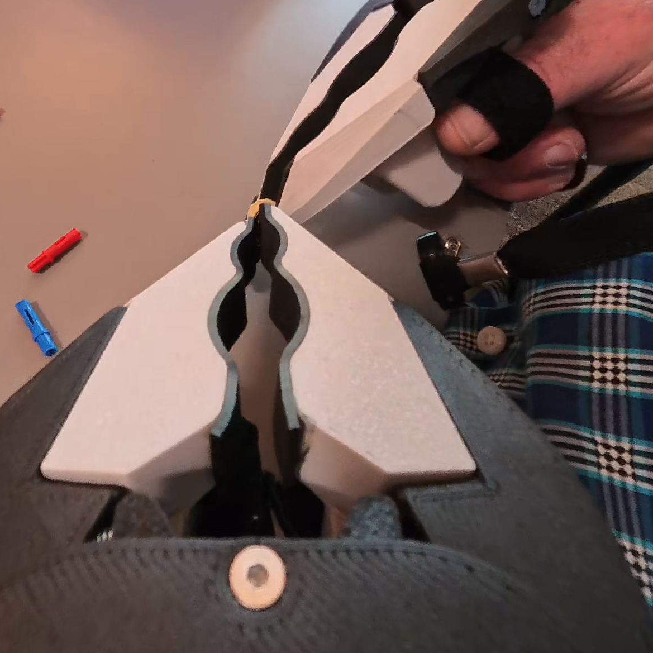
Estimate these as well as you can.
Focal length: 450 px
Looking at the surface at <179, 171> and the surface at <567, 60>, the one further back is the surface at <179, 171>.
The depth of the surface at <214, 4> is 244 millimetres.
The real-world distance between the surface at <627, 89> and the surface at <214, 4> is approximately 221 millimetres.
